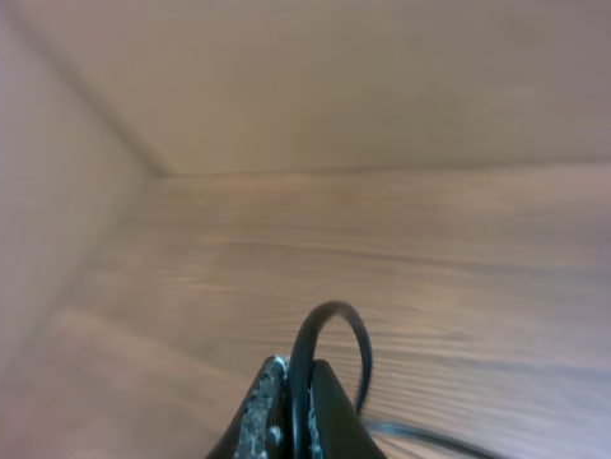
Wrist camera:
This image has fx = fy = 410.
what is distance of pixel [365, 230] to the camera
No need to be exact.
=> Approx. 617 millimeters
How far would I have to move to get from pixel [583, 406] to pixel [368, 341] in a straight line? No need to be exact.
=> Approx. 219 millimeters
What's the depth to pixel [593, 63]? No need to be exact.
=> Approx. 413 millimeters
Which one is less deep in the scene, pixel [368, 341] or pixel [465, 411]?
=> Pixel [465, 411]
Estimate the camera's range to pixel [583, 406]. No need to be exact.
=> Approx. 356 millimeters
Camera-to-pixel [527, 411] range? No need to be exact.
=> Approx. 374 millimeters
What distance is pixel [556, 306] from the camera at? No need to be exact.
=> Approx. 418 millimeters
